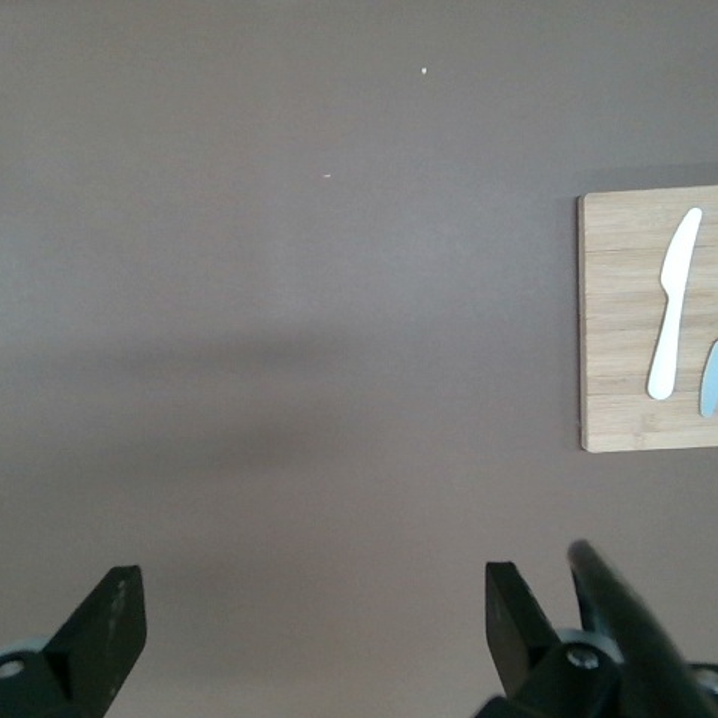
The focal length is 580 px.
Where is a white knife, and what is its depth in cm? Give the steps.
Location: (679, 253)
Opposite edges: (656, 398), (686, 213)
Span in pixels = √((686 - 656)² + (398 - 213)²) = 187 px
Actual span ≈ 16.7 cm
Distance from the camera = focal length × actual span / span in pixels = 580 × 16.7 / 187 = 51.8 cm
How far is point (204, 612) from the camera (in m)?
0.58
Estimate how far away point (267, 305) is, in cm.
54.2
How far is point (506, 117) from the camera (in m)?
0.52
